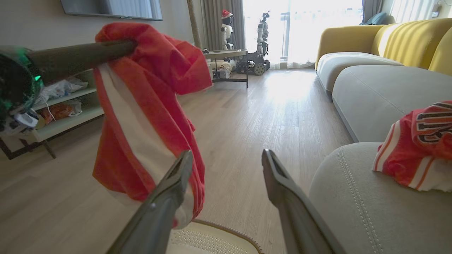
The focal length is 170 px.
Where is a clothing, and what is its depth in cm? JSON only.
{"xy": [413, 159], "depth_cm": 26.8}
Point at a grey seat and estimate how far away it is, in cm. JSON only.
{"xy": [388, 219], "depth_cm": 25.0}
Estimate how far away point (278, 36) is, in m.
3.467
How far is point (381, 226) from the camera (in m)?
0.249
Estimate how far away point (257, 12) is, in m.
3.427
